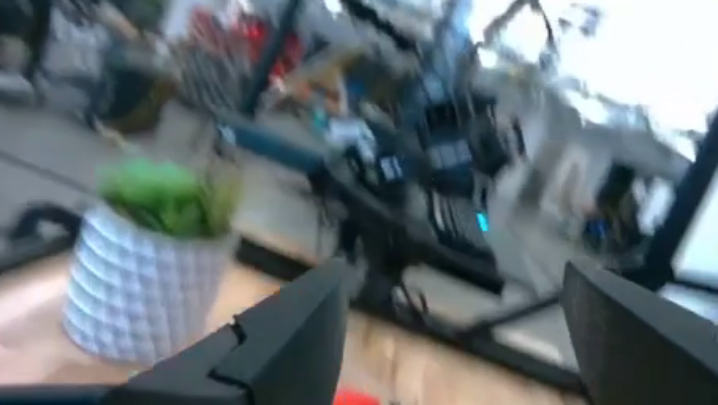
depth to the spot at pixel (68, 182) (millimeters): 2895
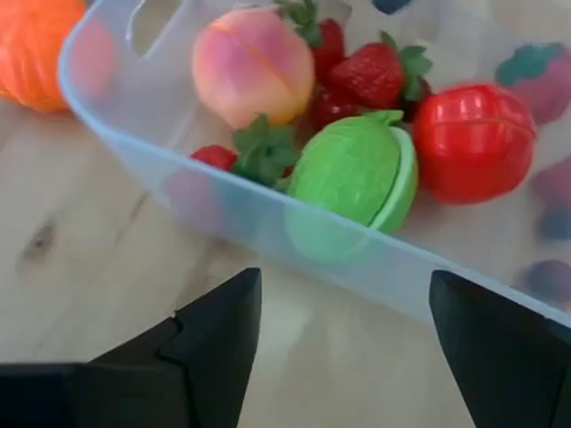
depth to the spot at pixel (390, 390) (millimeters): 168
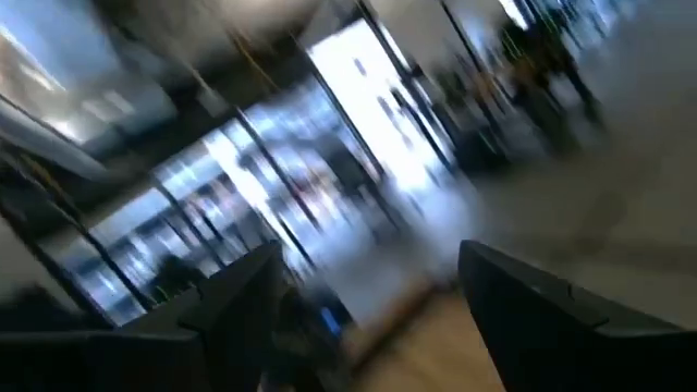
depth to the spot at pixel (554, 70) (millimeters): 2899
